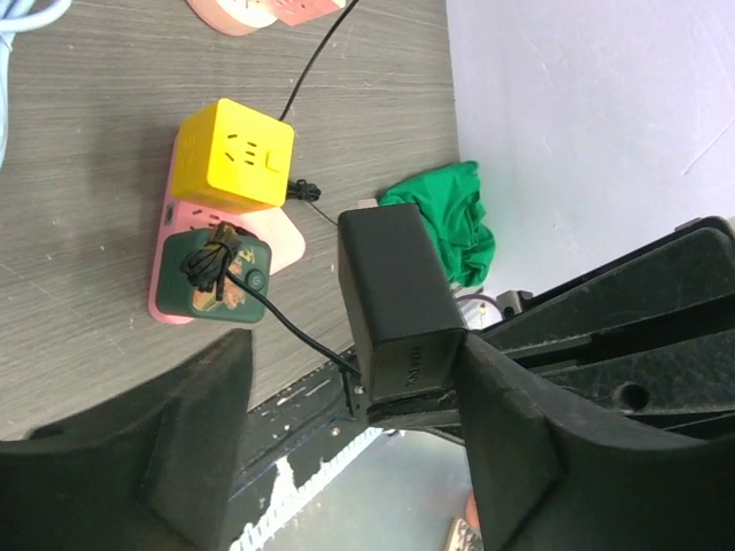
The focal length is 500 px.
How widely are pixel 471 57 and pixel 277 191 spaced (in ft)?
1.802

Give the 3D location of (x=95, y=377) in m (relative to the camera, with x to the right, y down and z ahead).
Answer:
(-0.186, 0.070, 0.334)

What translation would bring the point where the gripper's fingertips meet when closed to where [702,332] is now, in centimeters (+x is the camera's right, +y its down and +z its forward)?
(10.8, -0.1, 0.4)

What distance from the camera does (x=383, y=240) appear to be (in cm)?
14.4

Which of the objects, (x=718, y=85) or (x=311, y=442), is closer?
(x=311, y=442)

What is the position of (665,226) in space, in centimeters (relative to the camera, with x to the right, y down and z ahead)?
(41.2, -6.7, 68.9)

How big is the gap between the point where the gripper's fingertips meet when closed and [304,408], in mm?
384

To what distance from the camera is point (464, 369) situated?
129 millimetres

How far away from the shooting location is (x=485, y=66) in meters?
0.755

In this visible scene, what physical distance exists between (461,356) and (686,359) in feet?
0.233

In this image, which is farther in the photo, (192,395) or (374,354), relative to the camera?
(374,354)

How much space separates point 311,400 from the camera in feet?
1.700

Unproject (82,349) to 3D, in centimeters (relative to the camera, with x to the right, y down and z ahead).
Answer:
(-19.1, 5.0, 32.6)

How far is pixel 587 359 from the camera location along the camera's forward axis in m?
0.161

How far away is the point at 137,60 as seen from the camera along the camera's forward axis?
35.3 centimetres

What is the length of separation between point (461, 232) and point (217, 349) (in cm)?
63.5

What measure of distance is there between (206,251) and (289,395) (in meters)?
0.230

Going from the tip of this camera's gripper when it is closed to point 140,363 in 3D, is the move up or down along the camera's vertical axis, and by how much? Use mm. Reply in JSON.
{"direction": "down", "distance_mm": 46}

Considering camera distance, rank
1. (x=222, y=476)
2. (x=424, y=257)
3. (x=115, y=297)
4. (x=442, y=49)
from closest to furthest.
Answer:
(x=222, y=476), (x=424, y=257), (x=115, y=297), (x=442, y=49)

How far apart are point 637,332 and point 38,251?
0.326 m

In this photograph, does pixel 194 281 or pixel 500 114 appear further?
pixel 500 114

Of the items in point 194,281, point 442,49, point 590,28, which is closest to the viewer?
point 194,281

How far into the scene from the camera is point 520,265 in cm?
81.8

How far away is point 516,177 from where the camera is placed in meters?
0.779

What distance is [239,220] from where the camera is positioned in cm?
38.5

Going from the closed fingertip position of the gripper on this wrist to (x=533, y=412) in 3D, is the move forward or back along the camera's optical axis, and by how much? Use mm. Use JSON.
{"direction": "back", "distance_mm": 66}

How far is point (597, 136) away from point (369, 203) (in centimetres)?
35.8
